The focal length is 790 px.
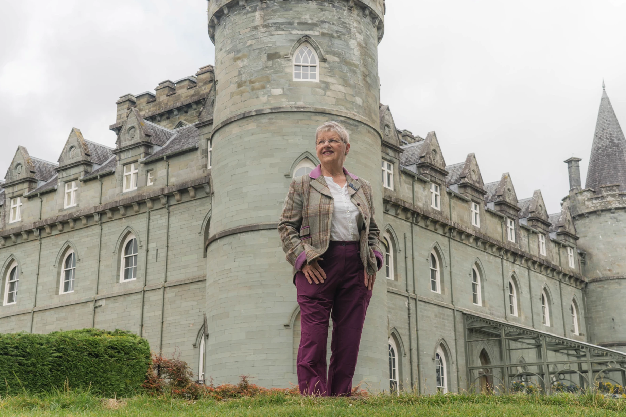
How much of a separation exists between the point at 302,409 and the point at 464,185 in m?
27.4

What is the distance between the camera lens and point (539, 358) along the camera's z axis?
35.1 metres

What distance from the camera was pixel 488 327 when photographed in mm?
31037

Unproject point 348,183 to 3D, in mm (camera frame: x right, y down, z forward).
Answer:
(361, -252, 7972)

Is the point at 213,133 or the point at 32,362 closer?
the point at 32,362

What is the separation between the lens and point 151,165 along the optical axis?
28965 millimetres

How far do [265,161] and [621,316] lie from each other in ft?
83.1

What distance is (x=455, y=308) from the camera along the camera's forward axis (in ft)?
102

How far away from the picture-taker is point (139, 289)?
2769 centimetres

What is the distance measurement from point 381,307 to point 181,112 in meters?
17.0

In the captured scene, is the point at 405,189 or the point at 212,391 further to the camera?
the point at 405,189

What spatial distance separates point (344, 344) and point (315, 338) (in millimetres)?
338

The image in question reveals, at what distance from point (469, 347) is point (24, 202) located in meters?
19.2

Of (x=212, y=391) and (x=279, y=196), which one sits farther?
(x=279, y=196)

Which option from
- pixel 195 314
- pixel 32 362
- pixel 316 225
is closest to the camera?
pixel 316 225

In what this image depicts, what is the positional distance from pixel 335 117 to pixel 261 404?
48.1 ft

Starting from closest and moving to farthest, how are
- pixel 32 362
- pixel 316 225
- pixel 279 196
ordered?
1. pixel 316 225
2. pixel 32 362
3. pixel 279 196

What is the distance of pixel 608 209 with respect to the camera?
41413 mm

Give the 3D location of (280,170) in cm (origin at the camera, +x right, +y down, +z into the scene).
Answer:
(-89, -104, 2198)

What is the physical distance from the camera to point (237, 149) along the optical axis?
22677 millimetres

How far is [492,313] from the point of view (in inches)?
1325

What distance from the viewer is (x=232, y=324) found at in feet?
68.7

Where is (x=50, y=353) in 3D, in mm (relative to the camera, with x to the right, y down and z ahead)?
(-4632, 2557, 13927)
